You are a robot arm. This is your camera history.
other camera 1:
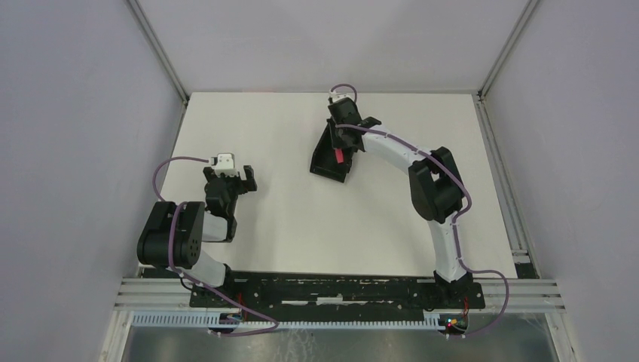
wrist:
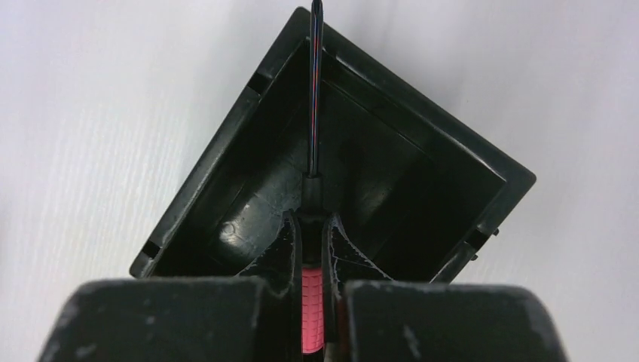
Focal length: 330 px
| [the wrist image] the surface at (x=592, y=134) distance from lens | 0.199 m |
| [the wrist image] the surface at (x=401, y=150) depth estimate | 0.212 m |
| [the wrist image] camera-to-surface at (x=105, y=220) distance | 0.234 m |
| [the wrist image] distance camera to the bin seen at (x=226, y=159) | 0.155 m |
